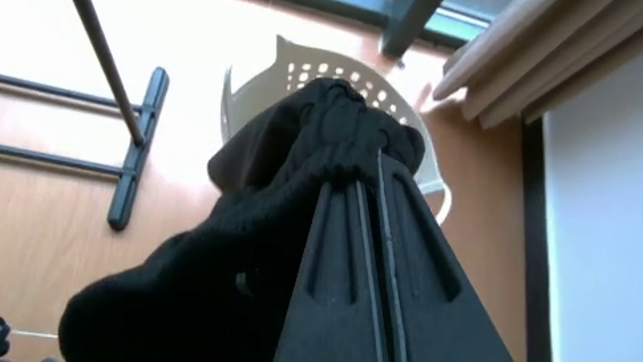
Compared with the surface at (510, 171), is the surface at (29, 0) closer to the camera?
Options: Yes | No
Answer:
Yes
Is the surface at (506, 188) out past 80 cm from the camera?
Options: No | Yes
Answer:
Yes
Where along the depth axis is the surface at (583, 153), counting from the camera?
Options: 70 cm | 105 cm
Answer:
105 cm
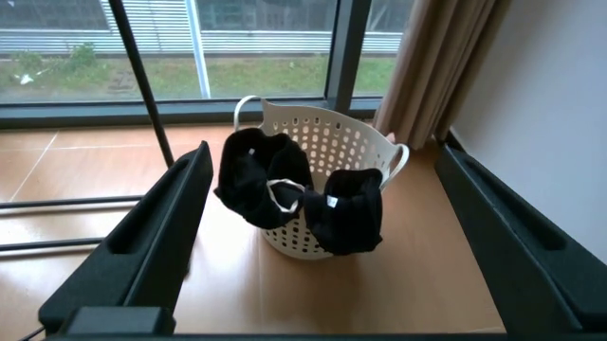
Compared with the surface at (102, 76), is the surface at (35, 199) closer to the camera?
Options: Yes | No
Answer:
Yes
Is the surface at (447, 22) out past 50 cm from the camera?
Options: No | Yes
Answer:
Yes
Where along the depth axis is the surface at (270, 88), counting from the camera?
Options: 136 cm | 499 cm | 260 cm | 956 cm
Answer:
136 cm
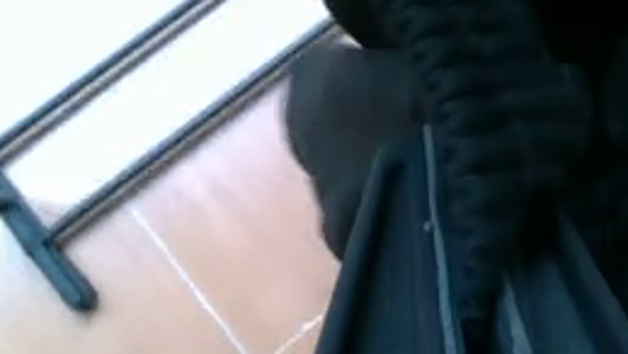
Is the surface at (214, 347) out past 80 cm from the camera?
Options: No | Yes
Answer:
Yes
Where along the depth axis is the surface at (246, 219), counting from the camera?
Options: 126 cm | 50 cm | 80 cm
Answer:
126 cm
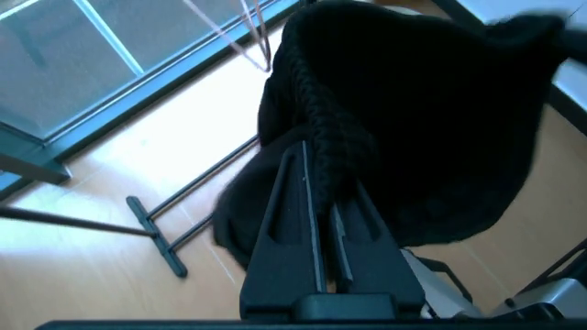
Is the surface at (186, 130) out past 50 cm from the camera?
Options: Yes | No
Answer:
Yes
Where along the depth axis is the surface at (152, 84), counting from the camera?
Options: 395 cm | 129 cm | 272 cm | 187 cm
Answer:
129 cm
